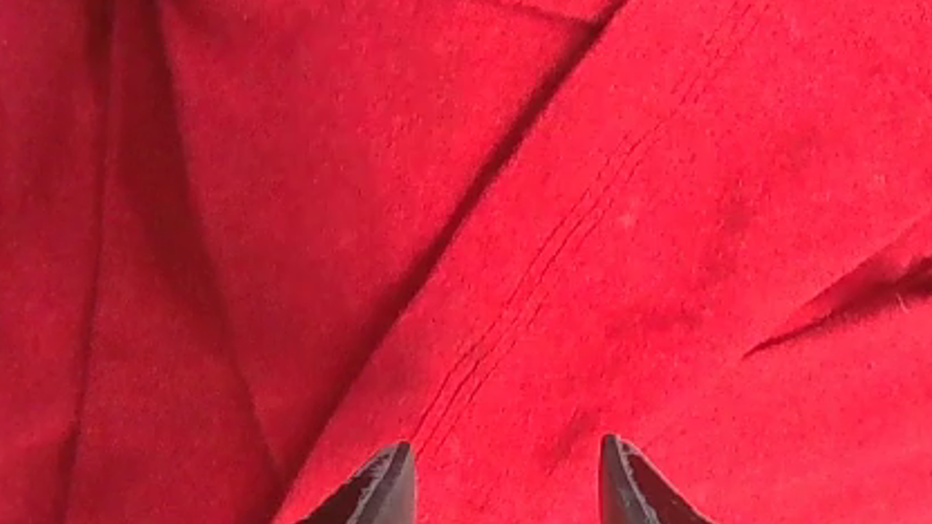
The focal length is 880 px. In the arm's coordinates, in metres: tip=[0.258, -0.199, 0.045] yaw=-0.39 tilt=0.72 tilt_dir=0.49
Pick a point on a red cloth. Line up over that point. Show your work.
Red cloth: pixel (243, 153)
Where the gripper would land: (435, 411)
Error right in the picture ≈ -0.032 m
Error up in the picture ≈ 0.052 m
Picture right, in the arm's axes = (cos(yaw), sin(yaw)) = (cos(-0.39), sin(-0.39)) = (0.925, -0.380)
Picture up, in the arm's axes = (-sin(yaw), cos(yaw)) = (0.380, 0.925)
Move = error right * picture right + error up * picture up = -0.032 * (0.925, -0.380) + 0.052 * (0.380, 0.925) = (-0.010, 0.060) m
Target = tip + move = (0.258, -0.199) + (-0.010, 0.060) = (0.248, -0.139) m
Distance to move = sqrt((-0.010)^2 + 0.060^2) = 0.061 m
Already lined up (within 0.02 m)? 0.061 >= 0.02, so no
